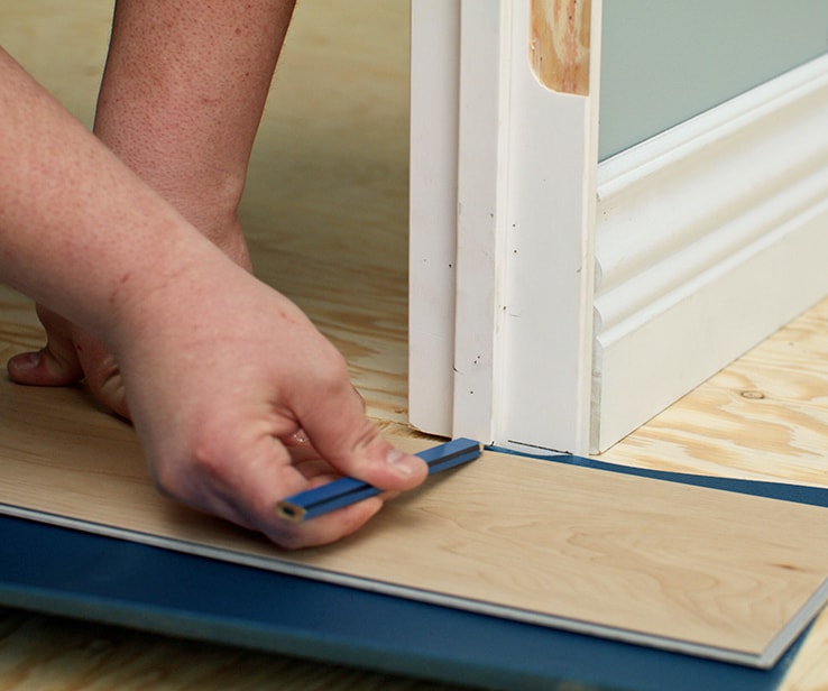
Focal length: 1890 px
Operator: distance camera the blue carpenter pencil
A. 1.046 m
B. 2.185 m
Robot: A
